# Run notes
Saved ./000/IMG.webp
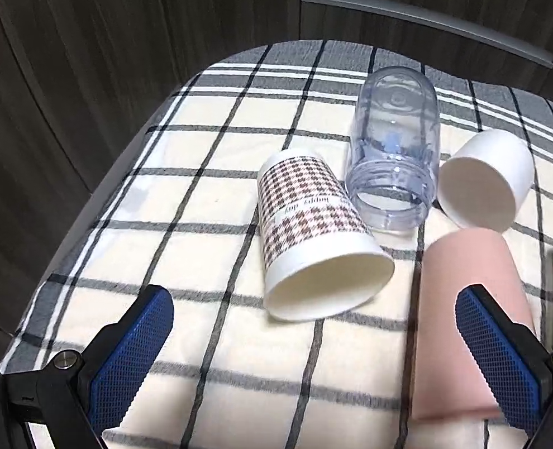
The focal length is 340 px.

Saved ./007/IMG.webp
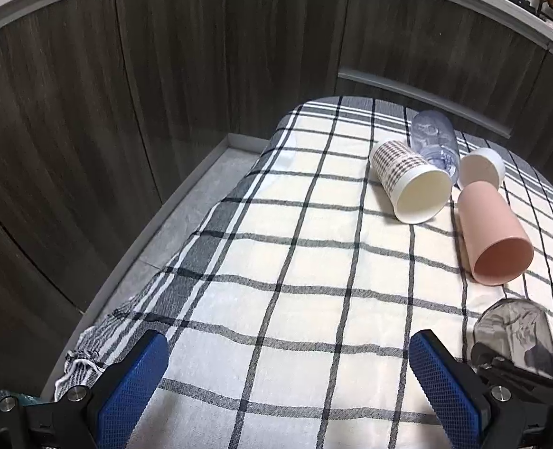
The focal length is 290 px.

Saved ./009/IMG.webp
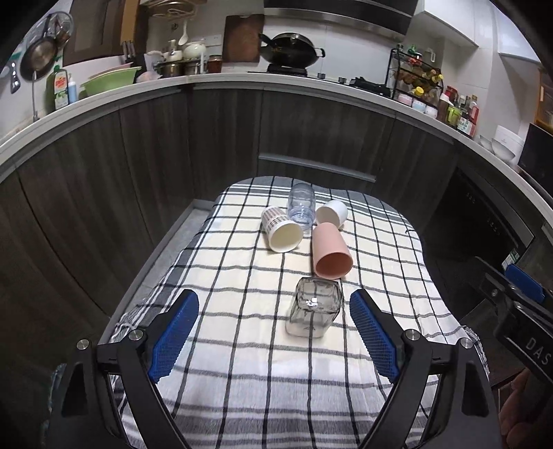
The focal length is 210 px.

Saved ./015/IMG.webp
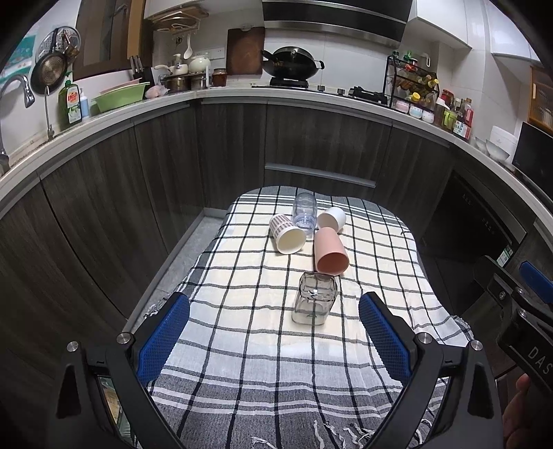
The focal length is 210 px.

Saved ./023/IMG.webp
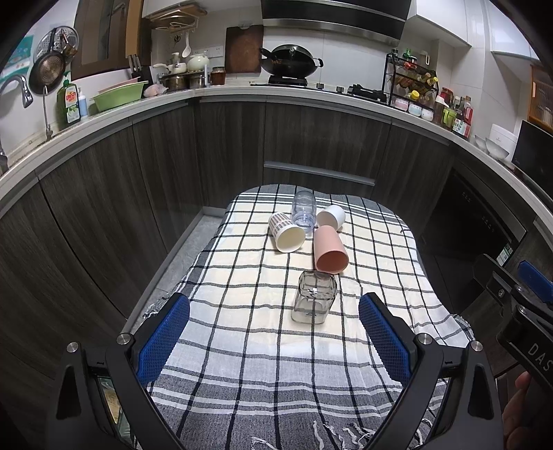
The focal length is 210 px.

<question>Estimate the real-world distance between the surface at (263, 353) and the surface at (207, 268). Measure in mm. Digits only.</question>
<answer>226</answer>
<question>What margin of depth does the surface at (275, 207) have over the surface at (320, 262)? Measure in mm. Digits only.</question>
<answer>192</answer>
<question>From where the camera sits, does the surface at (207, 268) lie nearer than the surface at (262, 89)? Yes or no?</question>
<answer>yes</answer>
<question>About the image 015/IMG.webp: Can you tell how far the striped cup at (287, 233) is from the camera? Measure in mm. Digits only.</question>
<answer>481</answer>
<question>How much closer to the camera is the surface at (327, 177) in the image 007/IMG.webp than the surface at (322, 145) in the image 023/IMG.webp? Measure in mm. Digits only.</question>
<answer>593</answer>
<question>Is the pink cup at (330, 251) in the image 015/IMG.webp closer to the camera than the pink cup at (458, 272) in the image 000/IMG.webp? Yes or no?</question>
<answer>no</answer>
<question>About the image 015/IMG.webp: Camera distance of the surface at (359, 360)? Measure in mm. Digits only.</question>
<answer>312</answer>
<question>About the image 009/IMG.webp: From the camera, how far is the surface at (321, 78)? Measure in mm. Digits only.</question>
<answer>757</answer>
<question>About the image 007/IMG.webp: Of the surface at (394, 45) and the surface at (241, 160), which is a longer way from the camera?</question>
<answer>surface at (241, 160)</answer>
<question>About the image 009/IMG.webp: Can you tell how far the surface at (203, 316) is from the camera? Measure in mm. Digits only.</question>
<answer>311</answer>
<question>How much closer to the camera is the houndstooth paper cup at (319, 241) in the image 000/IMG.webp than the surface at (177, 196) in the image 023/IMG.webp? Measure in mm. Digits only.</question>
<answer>824</answer>
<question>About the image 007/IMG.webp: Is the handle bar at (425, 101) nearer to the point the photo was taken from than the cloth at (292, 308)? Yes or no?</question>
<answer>no</answer>
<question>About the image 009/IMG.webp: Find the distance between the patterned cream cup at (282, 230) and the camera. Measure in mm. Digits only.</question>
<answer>415</answer>
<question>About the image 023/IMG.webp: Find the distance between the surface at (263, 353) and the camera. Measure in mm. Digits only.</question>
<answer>316</answer>
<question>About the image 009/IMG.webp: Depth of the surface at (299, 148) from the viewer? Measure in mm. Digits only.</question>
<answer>926</answer>
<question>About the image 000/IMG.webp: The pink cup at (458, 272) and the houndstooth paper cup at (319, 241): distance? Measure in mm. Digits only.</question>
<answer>79</answer>
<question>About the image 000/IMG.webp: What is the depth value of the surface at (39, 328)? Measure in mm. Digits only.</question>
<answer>204</answer>
